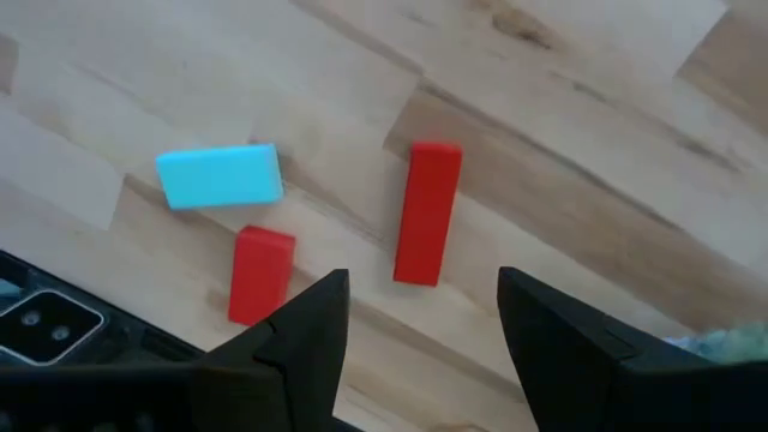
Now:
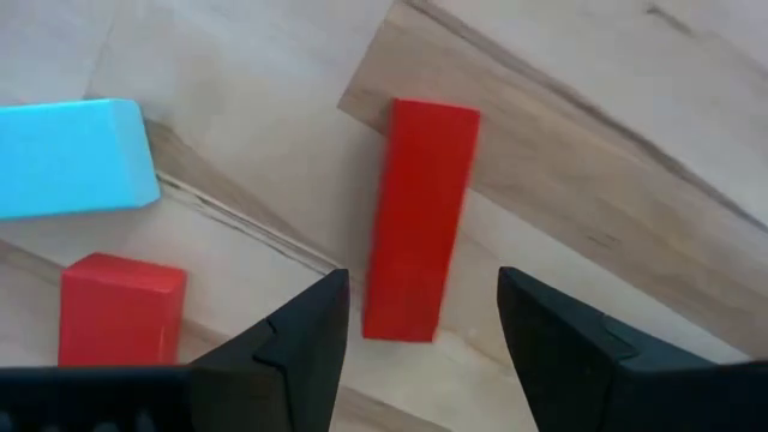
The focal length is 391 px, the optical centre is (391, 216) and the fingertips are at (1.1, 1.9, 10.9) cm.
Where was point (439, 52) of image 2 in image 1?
[443, 116]
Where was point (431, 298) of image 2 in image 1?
[434, 259]
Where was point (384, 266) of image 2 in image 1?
[406, 239]
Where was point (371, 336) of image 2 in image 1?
[398, 280]
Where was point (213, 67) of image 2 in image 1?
[314, 125]
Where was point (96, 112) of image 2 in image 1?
[251, 151]
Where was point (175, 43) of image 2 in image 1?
[295, 113]
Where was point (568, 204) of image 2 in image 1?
[528, 206]
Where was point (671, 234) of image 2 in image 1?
[602, 227]
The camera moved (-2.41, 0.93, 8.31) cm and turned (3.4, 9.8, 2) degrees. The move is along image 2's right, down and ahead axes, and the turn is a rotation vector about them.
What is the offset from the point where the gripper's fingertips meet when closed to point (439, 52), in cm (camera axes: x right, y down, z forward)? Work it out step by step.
Match in image 1: (443, 116)
Lens distortion: small
Without the rotation = (443, 116) rotated by (-3.4, -9.8, -2) degrees = (373, 140)
Shift in y = 140 - 52 = 88 px
Pixels from centre = 140 - 216 = -76 px
Depth = (focal length * move down - pixels from centre * move ahead) / shift = (391 * 0.93 - (-76) * 8.31) / 88 = (363.63 - (-631.56)) / 88 = 995.19 / 88 = 11.3 cm
Right of the camera = (x - centre x) * depth / focal length = (439 - 391) * 11.3 / 391 = 1.4 cm
Down from the camera = (y - centre y) * depth / focal length = (52 - 216) * 11.3 / 391 = -4.7 cm
Offset = (right, down, depth) - fingertips = (1.4, -4.7, 11.3) - (1.1, 1.9, 10.9) = (0.3, -6.6, 0.4) cm
If I closed now, would that point be between the fingertips? no
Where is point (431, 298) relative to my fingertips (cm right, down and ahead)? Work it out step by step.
Match in image 1: (434, 259)
Lens distortion: small
Without the rotation = (434, 259) rotated by (-3.4, -9.8, -2) degrees = (369, 282)
Shift in x = 369 - 431 = -62 px
Pixels from centre = 369 - 391 = -22 px
Depth = (focal length * move right - pixels from centre * move ahead) / shift = (391 * (-2.41) - (-22) * 8.31) / (-62) = (-942.31 - (-182.82)) / (-62) = -759.49 / (-62) = 12.2 cm
Right of the camera = (x - centre x) * depth / focal length = (431 - 391) * 12.2 / 391 = 1.2 cm
Down from the camera = (y - centre y) * depth / focal length = (298 - 216) * 12.2 / 391 = 2.6 cm
Offset = (right, down, depth) - fingertips = (1.2, 2.6, 12.2) - (1.1, 1.9, 10.9) = (0.1, 0.7, 1.3) cm
If I closed now, would that point be between the fingertips? maybe
